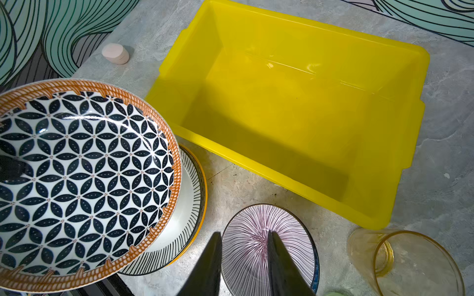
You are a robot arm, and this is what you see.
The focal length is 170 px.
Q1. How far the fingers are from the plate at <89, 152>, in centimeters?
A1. 21.9cm

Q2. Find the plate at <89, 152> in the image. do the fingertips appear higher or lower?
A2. lower

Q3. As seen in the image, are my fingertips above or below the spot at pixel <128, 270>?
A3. above

